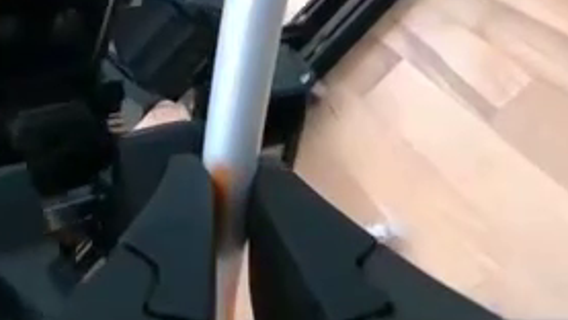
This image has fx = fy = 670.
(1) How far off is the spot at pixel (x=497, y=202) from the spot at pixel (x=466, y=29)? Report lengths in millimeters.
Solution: around 149 mm
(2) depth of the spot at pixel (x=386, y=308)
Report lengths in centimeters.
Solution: around 7 cm
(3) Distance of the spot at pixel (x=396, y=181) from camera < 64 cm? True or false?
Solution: true
